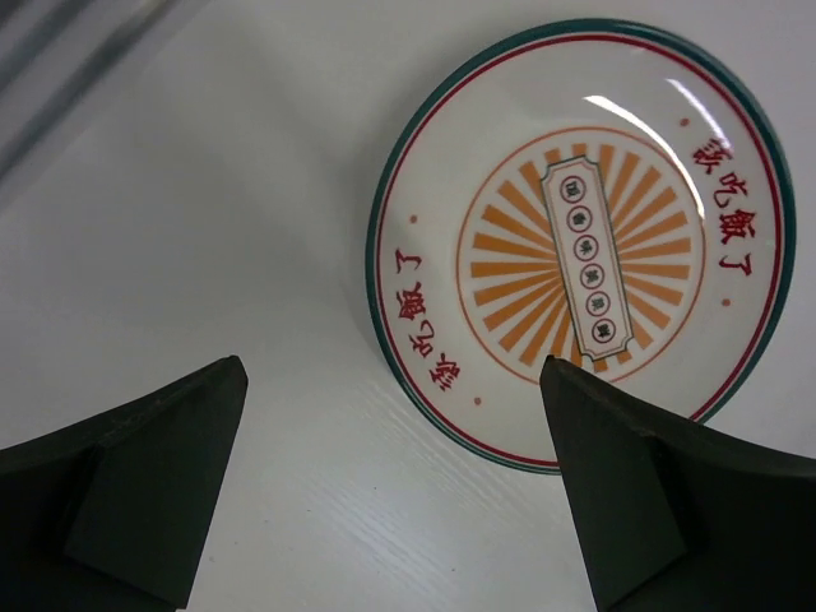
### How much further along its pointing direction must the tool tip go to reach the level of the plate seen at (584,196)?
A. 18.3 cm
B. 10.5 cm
B

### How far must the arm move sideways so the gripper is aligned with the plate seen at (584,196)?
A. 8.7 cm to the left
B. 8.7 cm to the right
B

